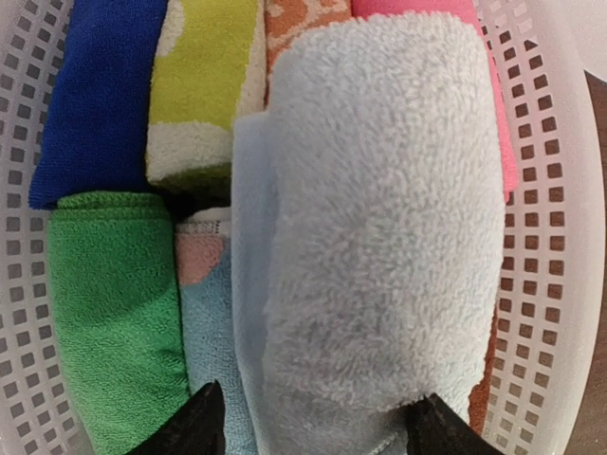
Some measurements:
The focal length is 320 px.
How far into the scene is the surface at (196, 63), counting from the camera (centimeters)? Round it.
~11 centimeters
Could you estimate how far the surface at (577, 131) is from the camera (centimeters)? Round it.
~9 centimeters
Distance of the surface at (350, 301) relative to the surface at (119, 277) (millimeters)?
~90 millimeters
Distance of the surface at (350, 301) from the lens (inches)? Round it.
~3 inches
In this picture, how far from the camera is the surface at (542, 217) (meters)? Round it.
~0.11 meters
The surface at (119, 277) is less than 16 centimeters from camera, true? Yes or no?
yes
